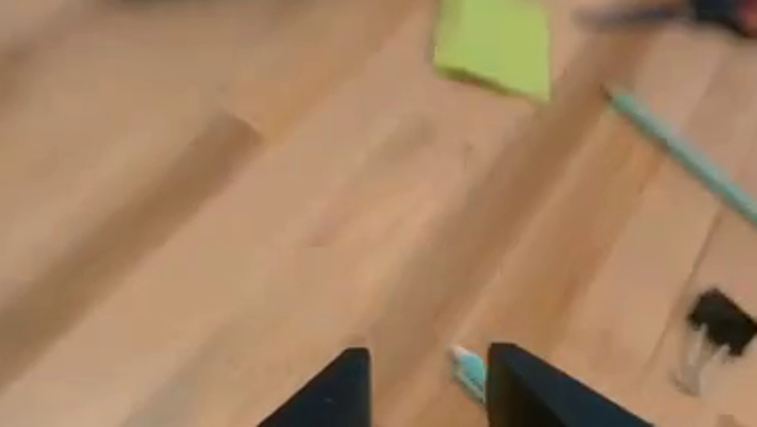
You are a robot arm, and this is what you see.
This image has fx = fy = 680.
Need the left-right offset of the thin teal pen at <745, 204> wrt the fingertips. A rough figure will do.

8 inches right

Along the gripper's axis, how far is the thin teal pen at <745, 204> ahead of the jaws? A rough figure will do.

12 inches

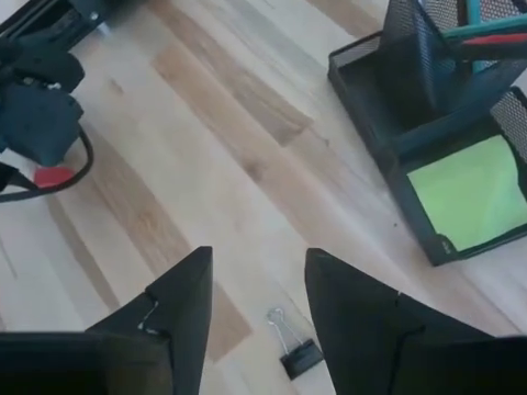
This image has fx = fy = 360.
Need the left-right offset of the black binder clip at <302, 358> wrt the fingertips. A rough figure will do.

2 inches right

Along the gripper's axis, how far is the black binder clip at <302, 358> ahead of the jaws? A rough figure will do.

5 inches

